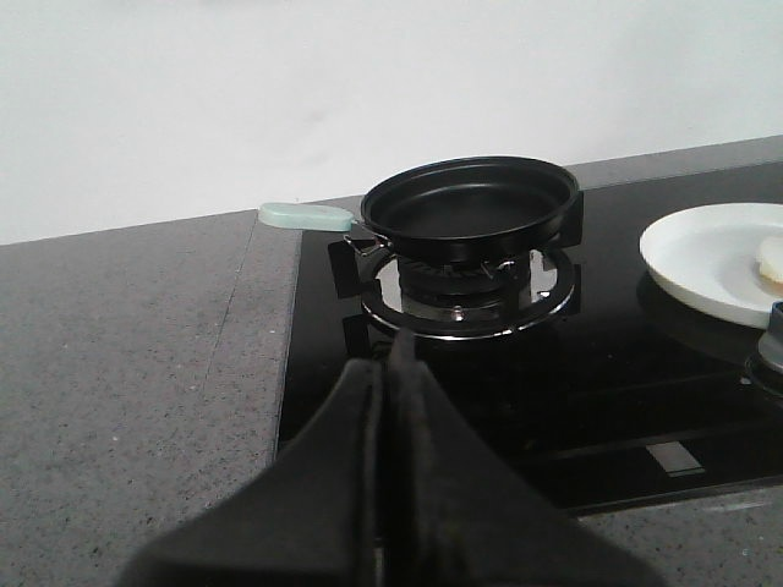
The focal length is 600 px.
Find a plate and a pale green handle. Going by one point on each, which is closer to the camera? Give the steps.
Plate: at (700, 250), depth ≈ 50.6 cm
Pale green handle: at (306, 217), depth ≈ 40.5 cm
Comparison: 40.5 < 50.6
Closer to the camera: pale green handle
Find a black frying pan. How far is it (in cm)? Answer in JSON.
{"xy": [480, 208], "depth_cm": 51.7}
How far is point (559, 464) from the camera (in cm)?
32.7
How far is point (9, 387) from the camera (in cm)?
46.5
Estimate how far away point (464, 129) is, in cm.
73.8
